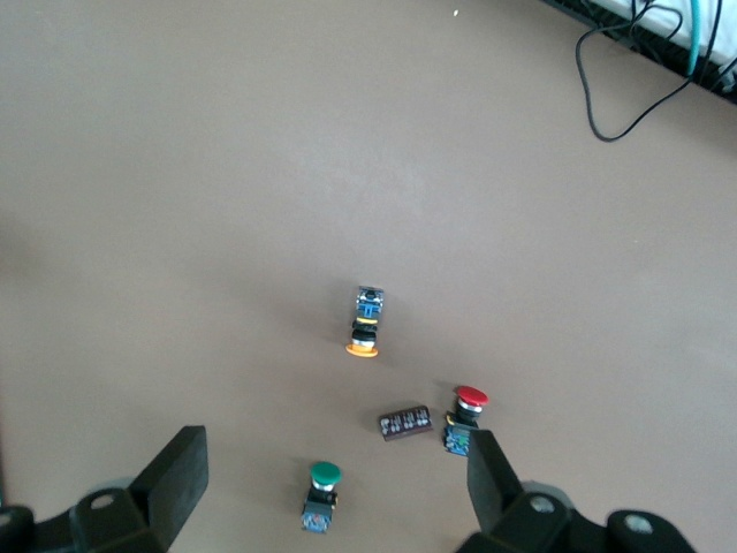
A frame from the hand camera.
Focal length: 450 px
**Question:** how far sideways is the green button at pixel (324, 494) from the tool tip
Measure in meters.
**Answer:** left by 0.044

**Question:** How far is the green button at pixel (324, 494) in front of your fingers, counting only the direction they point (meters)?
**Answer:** 0.359

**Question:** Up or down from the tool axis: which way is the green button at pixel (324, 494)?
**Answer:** down

